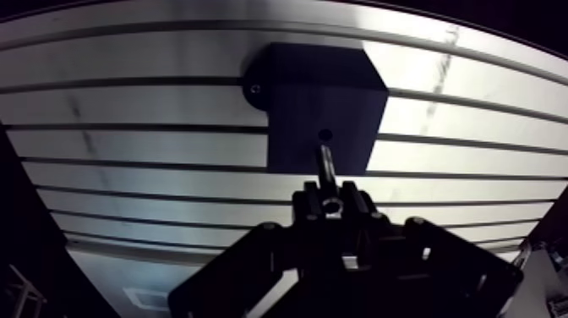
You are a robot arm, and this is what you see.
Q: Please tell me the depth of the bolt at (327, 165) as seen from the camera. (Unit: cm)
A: Approx. 18.9 centimetres
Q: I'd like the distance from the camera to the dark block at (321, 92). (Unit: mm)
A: Approx. 193 millimetres
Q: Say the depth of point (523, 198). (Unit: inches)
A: Approx. 14.7 inches
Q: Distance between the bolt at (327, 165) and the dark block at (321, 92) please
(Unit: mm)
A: Approx. 44 millimetres
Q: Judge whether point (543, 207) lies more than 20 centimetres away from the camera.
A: Yes
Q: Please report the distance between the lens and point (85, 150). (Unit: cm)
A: Approx. 31.2 centimetres
